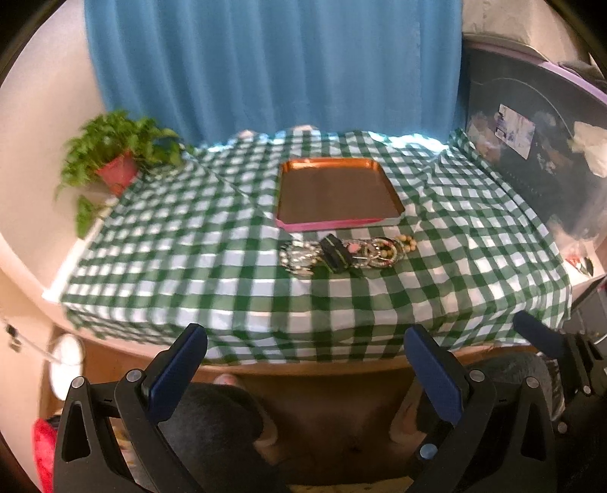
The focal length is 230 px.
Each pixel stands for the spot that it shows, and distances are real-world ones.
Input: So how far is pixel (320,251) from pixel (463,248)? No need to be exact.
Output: ~27 cm
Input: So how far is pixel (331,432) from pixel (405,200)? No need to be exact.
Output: ~71 cm
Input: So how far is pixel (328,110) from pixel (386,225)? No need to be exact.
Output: ~45 cm
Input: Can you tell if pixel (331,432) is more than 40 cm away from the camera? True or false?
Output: true
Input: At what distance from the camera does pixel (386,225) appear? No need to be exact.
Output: The depth is 42 cm.
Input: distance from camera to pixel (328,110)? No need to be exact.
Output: About 62 cm.
